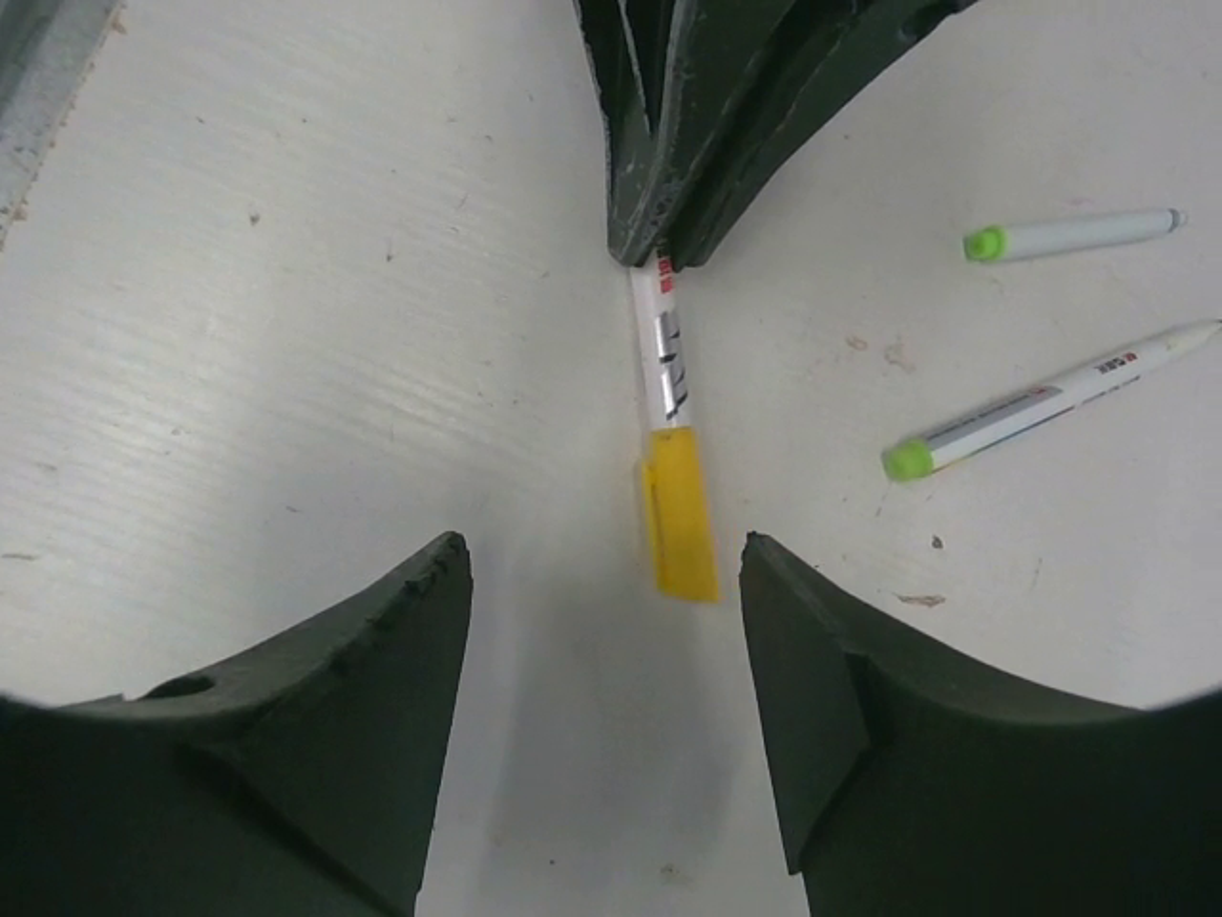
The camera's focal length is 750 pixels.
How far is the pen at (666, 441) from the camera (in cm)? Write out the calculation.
True span ≈ 7.9 cm
Edge pixels: (640, 268), (690, 598)
Span in pixels = √((690 − 640)² + (598 − 268)²) = 334 px
Depth = focal length × true span ÷ span in pixels = 750 × 7.9 ÷ 334 = 17.7 cm
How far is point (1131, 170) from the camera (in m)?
0.23
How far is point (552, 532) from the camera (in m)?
0.18
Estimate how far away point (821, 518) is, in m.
0.20
